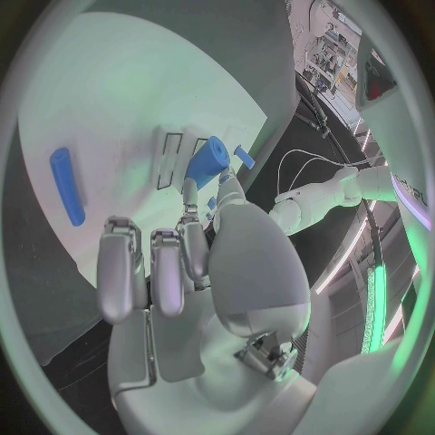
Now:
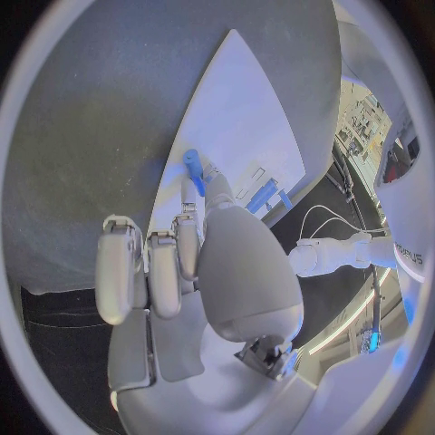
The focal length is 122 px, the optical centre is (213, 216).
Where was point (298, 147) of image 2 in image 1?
[239, 82]
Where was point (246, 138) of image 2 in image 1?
[120, 107]
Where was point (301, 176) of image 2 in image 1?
[262, 123]
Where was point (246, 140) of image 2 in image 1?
[122, 111]
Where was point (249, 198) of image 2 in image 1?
[183, 179]
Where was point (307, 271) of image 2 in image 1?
[292, 228]
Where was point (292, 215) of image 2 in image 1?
[266, 168]
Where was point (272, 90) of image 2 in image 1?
[127, 14]
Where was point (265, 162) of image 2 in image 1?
[184, 122]
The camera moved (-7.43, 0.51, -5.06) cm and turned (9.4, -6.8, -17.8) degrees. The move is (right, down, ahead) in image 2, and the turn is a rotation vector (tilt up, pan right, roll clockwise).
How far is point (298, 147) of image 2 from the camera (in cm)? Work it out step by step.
In image 1: (239, 82)
Lens distortion: too large to triangulate
Depth by eye ≈ 18.6 cm
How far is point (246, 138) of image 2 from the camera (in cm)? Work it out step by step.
In image 1: (120, 107)
Lens distortion: too large to triangulate
Depth by eye ≈ 12.4 cm
